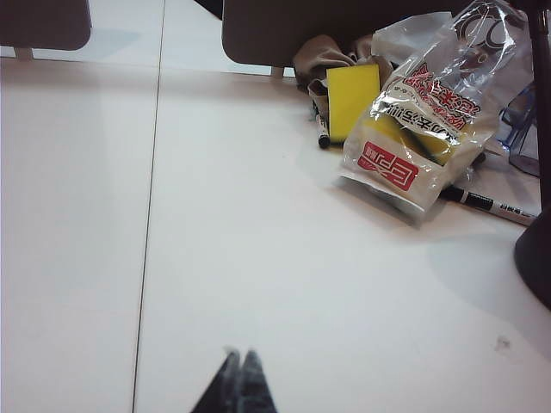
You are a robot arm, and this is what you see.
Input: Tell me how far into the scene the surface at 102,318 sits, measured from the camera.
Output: That's 10.9 inches.
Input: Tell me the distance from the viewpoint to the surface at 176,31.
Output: Its depth is about 32.9 inches.
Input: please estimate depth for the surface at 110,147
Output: Roughly 17.7 inches.
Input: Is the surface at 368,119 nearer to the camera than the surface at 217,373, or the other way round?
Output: I'd say the surface at 217,373.
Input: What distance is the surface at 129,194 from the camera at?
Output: It's about 15.4 inches away.
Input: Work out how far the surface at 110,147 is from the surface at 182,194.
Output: Best guess: 4.6 inches.
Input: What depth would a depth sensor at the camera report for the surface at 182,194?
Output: Roughly 15.9 inches from the viewpoint.
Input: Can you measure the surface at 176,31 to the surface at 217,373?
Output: Looks like 30.5 inches.
